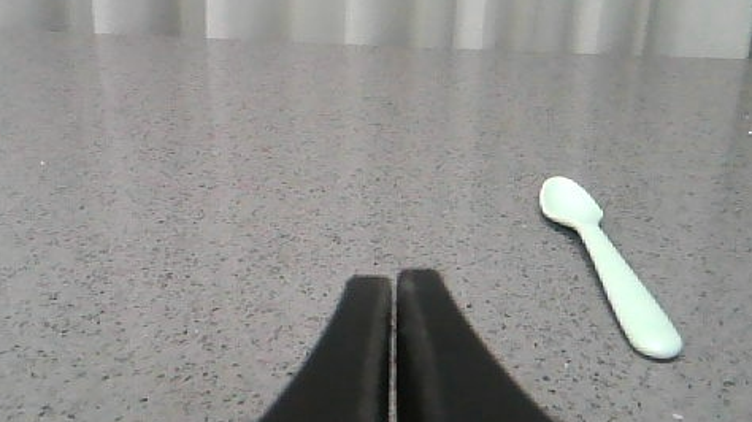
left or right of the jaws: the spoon right
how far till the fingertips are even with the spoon 288 mm
